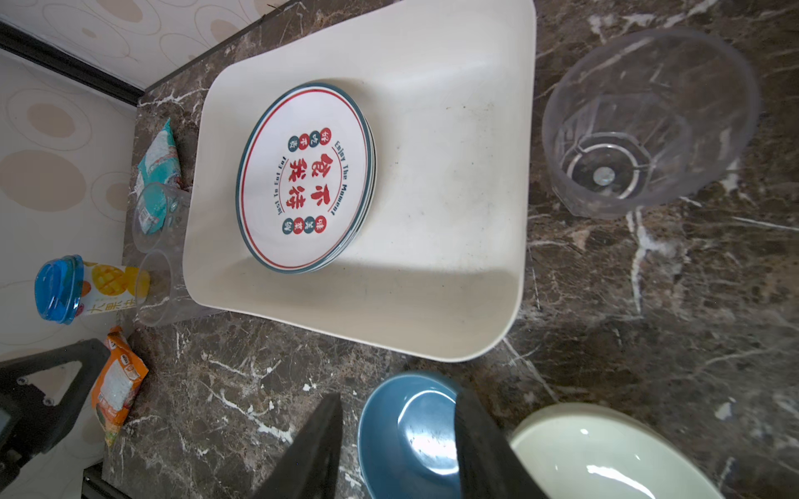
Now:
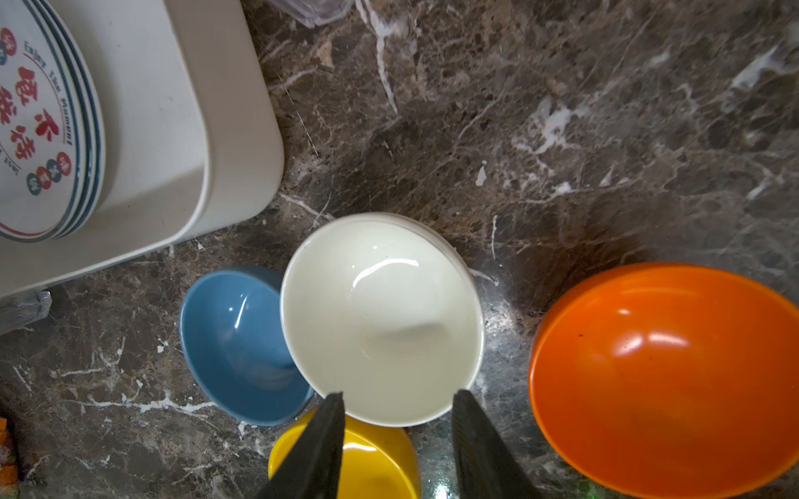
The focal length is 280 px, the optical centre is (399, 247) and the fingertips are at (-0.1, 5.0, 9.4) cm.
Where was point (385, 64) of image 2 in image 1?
[641, 269]
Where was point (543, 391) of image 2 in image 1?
out of view
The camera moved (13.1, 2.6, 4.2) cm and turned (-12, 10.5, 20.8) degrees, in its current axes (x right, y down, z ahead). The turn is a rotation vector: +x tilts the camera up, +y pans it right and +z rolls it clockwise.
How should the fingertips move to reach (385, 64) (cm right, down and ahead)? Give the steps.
Match in image 1: (641, 269)
Lens distortion: small
With the camera's turn undone = (641, 269) rotated by (12, -10.5, -20.8) degrees = (553, 141)
Shift in x = 553 − 385 = 168 px
Pixels from centre = 553 − 399 = 154 px
Depth = (focal length × move right − pixels from centre × move ahead) ÷ shift = (280 × 13.1 − 154 × 4.2) ÷ 168 = (3668 − 646.8) ÷ 168 = 3021.2 ÷ 168 = 18.0 cm
Right of the camera ≈ -0.9 cm
Down from the camera ≈ -11.0 cm
From the fingertips = (right, down, depth) − fingertips = (-0.9, -11.0, 18.0) − (-0.1, 5.0, 9.4) = (-0.8, -16.0, 8.6) cm
Between the fingers? no
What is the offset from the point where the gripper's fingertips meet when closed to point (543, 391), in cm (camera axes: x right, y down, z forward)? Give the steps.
Match in image 1: out of view, so can't triangulate
Depth ≈ 14.9 cm
Right of the camera ≈ 7.7 cm
Down from the camera ≈ 7.2 cm
From the fingertips = (right, down, depth) − fingertips = (7.7, 7.2, 14.9) − (-0.1, 5.0, 9.4) = (7.8, 2.2, 5.5) cm
Between the fingers? no
